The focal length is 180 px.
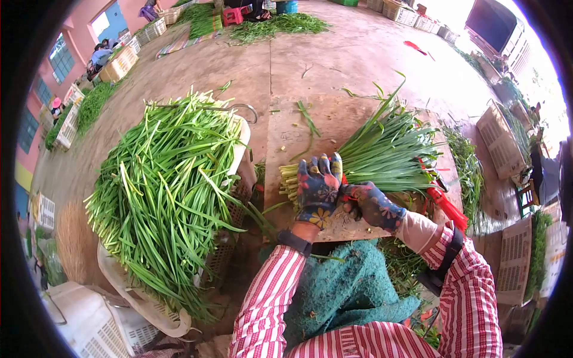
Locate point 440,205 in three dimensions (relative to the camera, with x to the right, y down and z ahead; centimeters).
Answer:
(41.2, 6.9, 39.8)

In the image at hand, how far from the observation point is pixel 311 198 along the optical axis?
34.5 cm

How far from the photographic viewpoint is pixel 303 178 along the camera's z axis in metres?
0.348

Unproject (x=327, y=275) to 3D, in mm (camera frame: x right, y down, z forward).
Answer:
(64, 188, 328)

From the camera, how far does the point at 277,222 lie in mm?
405

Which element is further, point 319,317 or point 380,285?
point 380,285

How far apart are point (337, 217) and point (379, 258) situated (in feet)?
0.469

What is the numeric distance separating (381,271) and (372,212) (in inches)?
6.96

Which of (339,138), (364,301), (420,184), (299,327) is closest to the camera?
(299,327)

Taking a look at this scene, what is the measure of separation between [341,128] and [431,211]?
0.353 m

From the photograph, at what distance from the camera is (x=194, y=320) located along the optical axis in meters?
0.301

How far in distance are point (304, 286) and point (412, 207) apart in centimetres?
33.8

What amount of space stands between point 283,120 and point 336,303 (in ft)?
1.544

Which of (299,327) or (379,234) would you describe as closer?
(299,327)

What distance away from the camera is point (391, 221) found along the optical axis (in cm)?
27.3

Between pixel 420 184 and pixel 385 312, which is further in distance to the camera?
pixel 420 184

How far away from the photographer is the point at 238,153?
0.457m

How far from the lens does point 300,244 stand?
0.979 feet

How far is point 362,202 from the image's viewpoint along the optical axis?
1.001 feet

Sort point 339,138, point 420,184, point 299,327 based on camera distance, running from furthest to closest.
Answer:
point 339,138
point 420,184
point 299,327

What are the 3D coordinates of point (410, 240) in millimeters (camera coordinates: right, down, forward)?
(195, 101, 255)

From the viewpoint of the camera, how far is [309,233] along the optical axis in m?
0.321

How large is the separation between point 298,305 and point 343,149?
1.107ft
